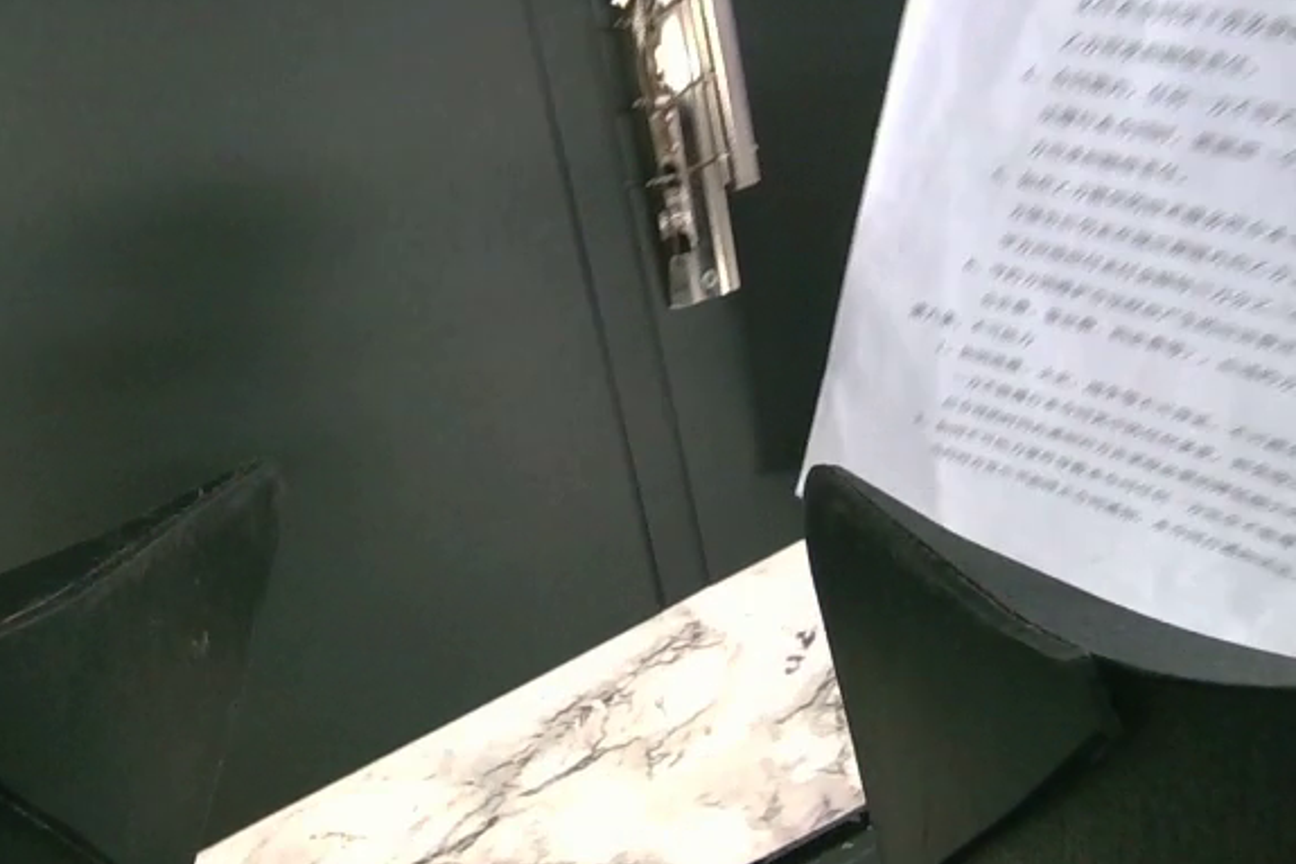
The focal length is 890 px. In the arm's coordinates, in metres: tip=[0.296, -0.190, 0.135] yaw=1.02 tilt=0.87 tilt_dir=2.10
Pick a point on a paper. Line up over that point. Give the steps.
Paper: pixel (1062, 362)
Going straight down, the gripper lands at: (353, 387)
Offset right in the picture ≈ 0.170 m
Offset up in the picture ≈ 0.008 m
Picture right, in the arm's axes = (cos(yaw), sin(yaw)) = (cos(1.02), sin(1.02)) = (0.523, 0.852)
Picture up, in the arm's axes = (-sin(yaw), cos(yaw)) = (-0.852, 0.523)
Move = offset right · picture right + offset up · picture up = 0.170 · (0.523, 0.852) + 0.008 · (-0.852, 0.523) = (0.082, 0.149) m
Target = tip + move = (0.296, -0.190) + (0.082, 0.149) = (0.378, -0.041) m
Length of the move = √(0.082² + 0.149²) = 0.170 m
Lined up before moving (within 0.02 m)? 0.170 ≥ 0.02, so no
